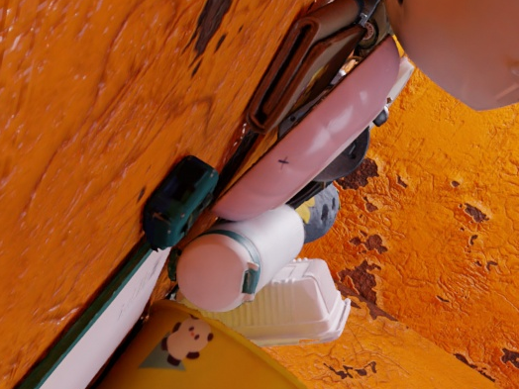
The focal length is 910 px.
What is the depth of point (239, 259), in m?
0.73
